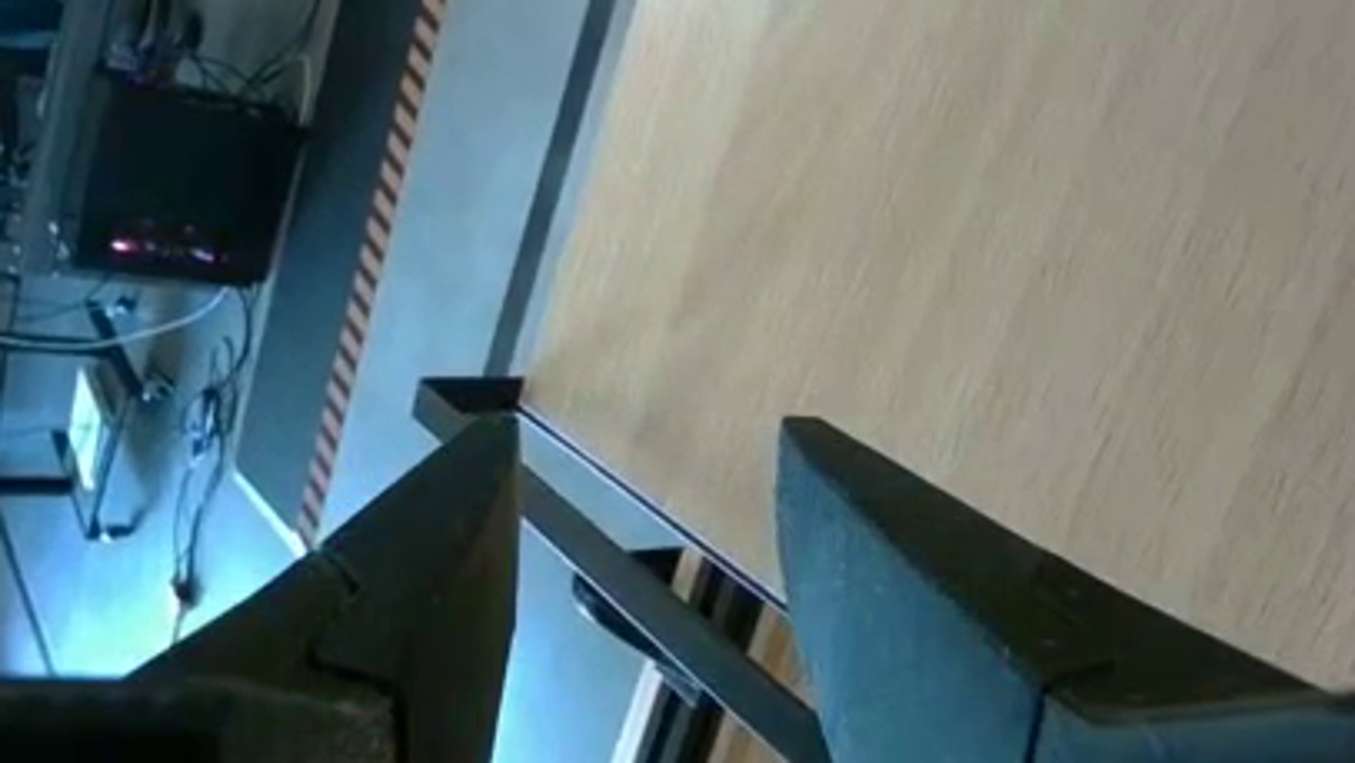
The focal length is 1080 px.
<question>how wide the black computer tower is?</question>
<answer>approximately 48.3 centimetres</answer>
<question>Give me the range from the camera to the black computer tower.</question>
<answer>approximately 273.0 centimetres</answer>
